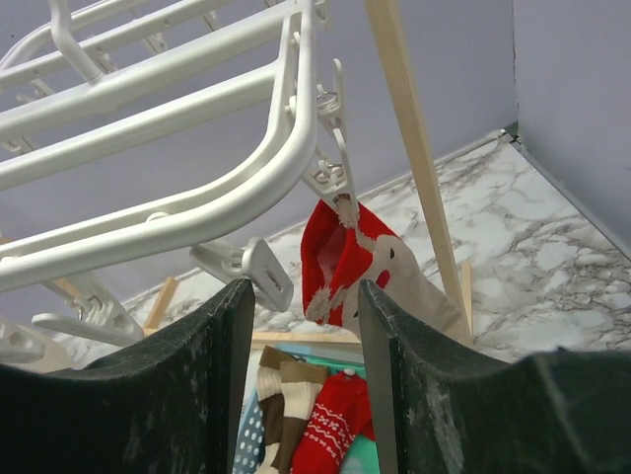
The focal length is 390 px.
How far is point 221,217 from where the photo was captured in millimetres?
125

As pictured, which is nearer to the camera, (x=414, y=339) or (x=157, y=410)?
(x=157, y=410)

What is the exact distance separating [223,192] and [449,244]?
0.826ft

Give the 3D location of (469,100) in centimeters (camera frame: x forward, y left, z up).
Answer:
(69.1, -27.2, 25.1)

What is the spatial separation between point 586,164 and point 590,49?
0.571 feet

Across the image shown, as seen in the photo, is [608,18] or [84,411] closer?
[84,411]

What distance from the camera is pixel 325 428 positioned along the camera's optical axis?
18.16 inches

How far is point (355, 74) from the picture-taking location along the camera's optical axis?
0.616 meters

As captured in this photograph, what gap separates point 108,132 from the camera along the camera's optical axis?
205 millimetres

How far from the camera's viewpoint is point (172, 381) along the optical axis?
70 millimetres

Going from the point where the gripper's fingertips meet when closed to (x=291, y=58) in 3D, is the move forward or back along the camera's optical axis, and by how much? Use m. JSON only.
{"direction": "forward", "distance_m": 0.037}

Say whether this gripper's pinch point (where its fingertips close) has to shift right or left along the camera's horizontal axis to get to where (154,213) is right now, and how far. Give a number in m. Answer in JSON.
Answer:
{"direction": "left", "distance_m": 0.054}

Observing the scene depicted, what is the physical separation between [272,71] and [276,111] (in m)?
0.046

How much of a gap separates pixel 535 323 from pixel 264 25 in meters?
0.477

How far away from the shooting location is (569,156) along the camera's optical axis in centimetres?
61.0

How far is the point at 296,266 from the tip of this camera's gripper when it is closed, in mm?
583

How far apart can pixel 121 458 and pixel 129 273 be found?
0.849m

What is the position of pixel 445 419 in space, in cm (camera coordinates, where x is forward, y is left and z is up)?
(5.1, -1.7, -2.4)

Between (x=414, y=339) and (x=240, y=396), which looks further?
(x=240, y=396)

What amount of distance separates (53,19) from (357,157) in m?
0.537

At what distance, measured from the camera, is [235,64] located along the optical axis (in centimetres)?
56.5

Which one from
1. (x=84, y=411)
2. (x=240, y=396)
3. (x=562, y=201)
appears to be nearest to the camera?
(x=84, y=411)

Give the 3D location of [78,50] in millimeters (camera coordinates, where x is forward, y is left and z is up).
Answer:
(261, 164, 129)

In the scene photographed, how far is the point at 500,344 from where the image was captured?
1.641ft

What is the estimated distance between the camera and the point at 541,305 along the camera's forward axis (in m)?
0.510

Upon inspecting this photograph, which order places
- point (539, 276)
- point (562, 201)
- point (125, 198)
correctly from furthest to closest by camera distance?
point (125, 198) > point (562, 201) > point (539, 276)

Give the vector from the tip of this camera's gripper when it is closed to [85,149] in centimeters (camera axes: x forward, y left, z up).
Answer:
(6.1, 12.3, 6.9)
